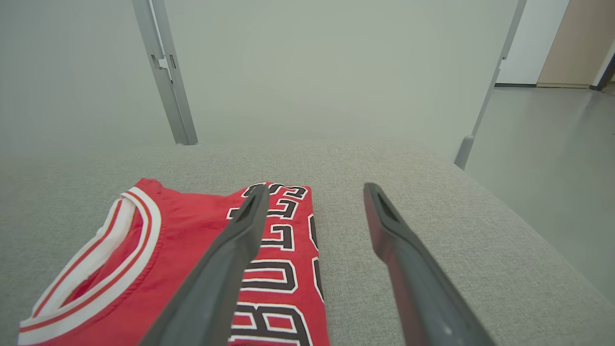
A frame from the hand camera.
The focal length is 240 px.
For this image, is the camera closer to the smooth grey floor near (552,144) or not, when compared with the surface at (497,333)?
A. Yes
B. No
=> B. No
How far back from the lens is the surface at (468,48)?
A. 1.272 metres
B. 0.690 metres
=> B. 0.690 metres
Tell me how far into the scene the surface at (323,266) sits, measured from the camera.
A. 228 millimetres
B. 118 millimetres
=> A. 228 millimetres
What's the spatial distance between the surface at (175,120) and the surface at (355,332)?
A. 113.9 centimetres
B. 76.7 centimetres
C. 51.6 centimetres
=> B. 76.7 centimetres
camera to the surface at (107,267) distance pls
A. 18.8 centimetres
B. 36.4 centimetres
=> A. 18.8 centimetres
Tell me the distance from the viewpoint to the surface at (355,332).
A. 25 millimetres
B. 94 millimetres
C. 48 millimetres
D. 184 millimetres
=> D. 184 millimetres
